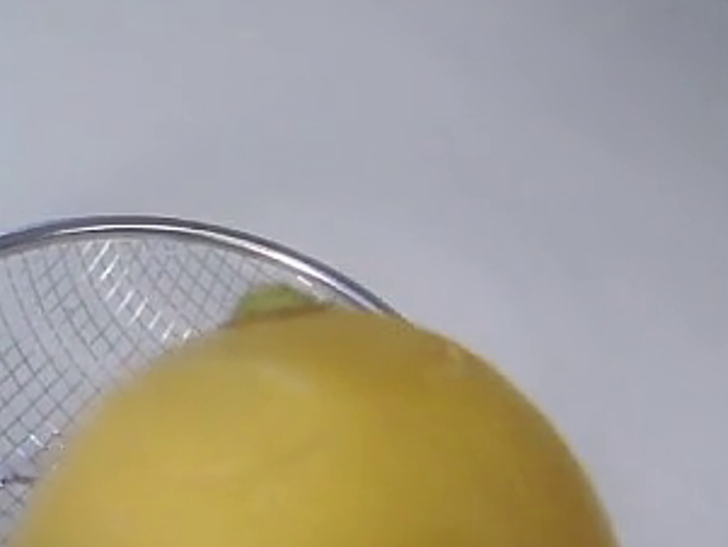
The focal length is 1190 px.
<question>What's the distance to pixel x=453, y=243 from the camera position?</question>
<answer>About 50.6 centimetres.</answer>
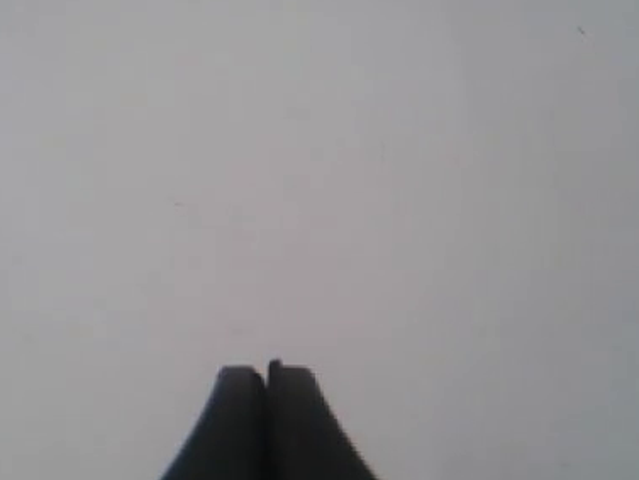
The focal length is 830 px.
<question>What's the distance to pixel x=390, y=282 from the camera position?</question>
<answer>About 28.8 centimetres.</answer>
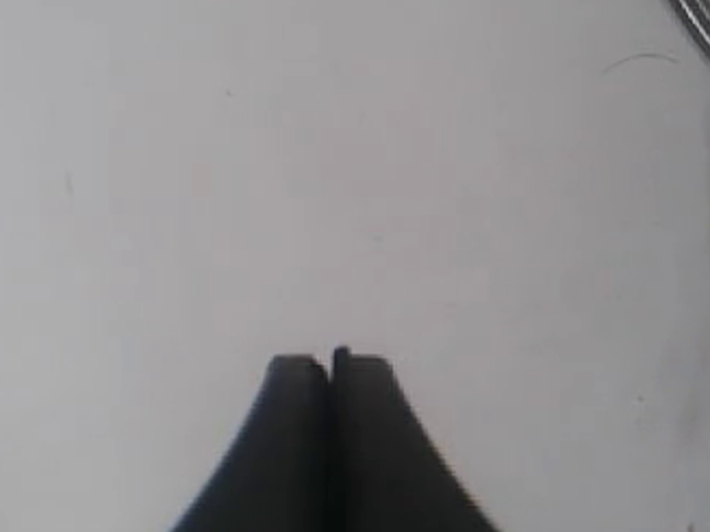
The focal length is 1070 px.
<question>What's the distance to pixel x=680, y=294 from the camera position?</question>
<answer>About 26.5 centimetres.</answer>
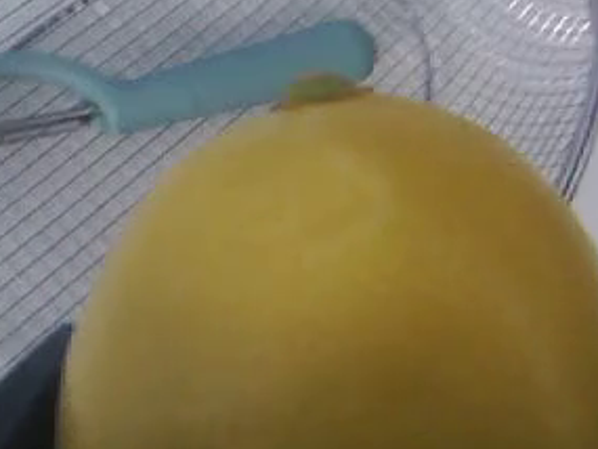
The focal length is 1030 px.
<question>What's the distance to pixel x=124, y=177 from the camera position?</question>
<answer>About 34.0 centimetres.</answer>
